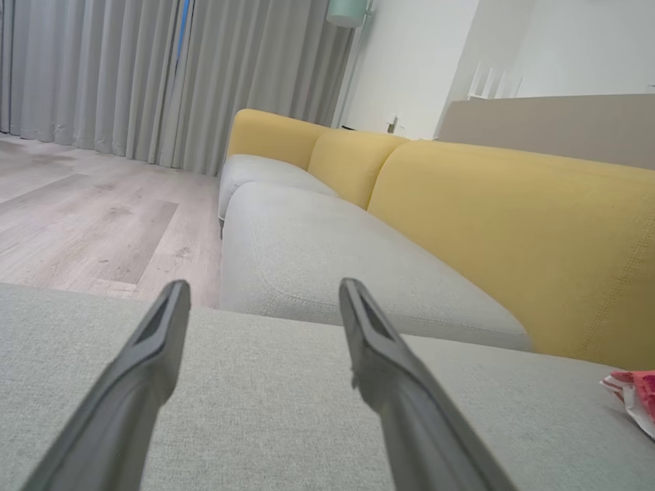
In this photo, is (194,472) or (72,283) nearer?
(194,472)

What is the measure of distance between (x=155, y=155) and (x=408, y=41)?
229.8 cm

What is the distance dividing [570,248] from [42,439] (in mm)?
891

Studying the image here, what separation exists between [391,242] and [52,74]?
3.457 meters

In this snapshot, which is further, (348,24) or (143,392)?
(348,24)

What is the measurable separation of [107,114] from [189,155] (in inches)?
31.30

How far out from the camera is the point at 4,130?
9.458ft

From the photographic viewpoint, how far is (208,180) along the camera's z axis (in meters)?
3.234

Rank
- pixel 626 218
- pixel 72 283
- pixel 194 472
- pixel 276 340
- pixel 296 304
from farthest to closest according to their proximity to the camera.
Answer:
pixel 72 283, pixel 626 218, pixel 296 304, pixel 276 340, pixel 194 472

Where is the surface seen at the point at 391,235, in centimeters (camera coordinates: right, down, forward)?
(18.1, -3.0, 115.9)

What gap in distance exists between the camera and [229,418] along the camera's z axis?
25.2 cm

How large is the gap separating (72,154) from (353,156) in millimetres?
2391

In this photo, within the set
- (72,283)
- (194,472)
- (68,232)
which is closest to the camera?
(194,472)

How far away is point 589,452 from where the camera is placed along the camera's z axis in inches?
13.64

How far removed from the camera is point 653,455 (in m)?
0.377

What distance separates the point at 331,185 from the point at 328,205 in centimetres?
87.9

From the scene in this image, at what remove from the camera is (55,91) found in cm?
294.1

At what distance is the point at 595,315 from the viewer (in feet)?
2.464

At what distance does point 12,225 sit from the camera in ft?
4.147

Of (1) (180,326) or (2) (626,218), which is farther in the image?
(2) (626,218)

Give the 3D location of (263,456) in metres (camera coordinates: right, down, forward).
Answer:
(-0.041, 0.135, 0.232)

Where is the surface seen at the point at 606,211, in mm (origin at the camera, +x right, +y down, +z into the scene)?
(503, -60, 768)

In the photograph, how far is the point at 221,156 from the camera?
3.486 m
